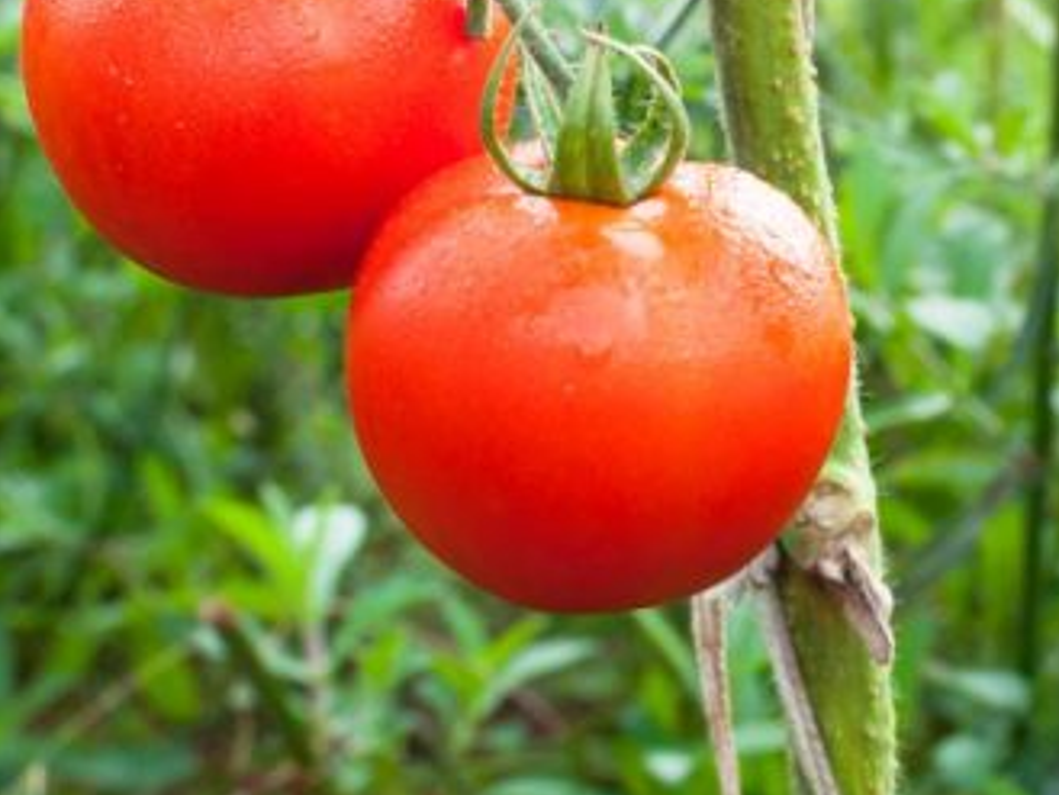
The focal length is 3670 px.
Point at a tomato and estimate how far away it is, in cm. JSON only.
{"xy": [600, 378], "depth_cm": 47.4}
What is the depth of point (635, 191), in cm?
48.3
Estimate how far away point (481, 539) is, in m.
0.48
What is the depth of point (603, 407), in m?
0.47
